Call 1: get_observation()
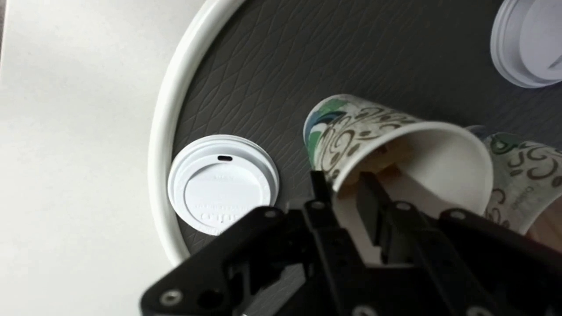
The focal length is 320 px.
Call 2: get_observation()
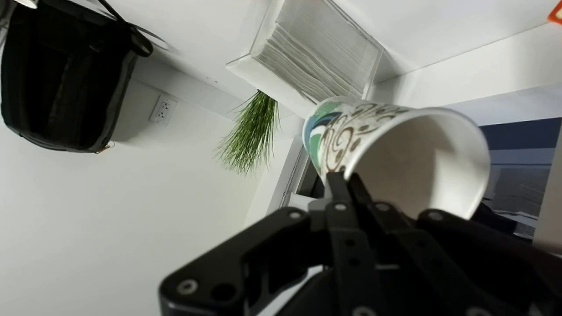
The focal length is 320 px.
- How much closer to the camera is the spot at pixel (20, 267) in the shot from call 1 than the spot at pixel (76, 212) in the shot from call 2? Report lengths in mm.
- 773 millimetres
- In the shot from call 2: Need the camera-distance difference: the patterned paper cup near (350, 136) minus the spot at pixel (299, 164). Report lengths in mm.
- approx. -1044 millimetres
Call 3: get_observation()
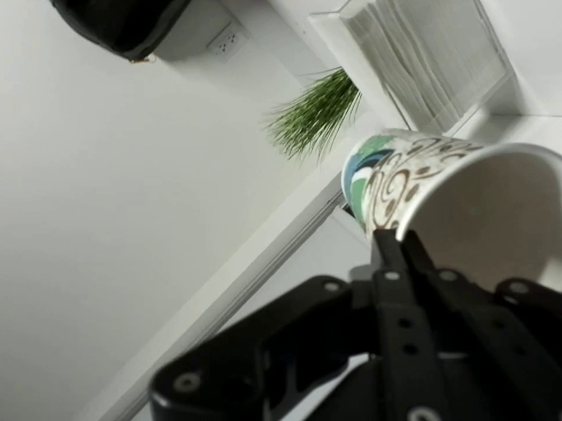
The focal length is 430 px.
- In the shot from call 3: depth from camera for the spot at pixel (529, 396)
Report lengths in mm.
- approx. 71 millimetres
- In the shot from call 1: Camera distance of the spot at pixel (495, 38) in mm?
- approx. 242 millimetres
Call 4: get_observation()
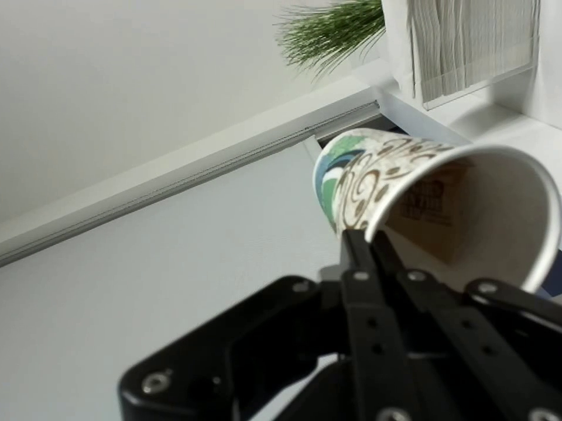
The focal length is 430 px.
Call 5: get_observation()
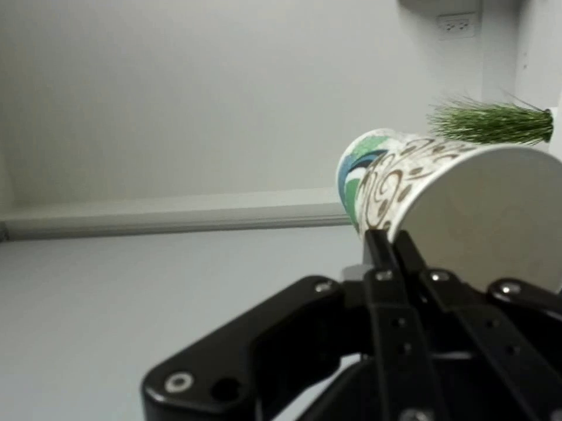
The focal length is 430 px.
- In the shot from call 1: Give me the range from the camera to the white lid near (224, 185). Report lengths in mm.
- approx. 258 millimetres
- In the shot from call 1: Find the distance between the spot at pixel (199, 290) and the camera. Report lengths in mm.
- approx. 83 millimetres
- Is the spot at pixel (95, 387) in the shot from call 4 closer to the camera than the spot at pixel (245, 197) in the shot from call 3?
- yes
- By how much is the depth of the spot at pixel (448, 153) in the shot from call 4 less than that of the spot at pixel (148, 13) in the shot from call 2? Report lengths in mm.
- 723 millimetres
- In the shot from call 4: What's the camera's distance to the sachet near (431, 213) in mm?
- approx. 229 millimetres
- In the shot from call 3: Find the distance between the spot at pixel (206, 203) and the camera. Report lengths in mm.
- approx. 1365 millimetres
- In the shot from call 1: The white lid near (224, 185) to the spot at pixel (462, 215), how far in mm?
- approx. 180 millimetres
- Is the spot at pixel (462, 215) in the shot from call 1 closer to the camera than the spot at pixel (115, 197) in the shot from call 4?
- yes
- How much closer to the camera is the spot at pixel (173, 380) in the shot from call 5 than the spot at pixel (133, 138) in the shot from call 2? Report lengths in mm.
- 1091 millimetres
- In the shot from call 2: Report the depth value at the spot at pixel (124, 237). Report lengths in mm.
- approx. 1148 millimetres
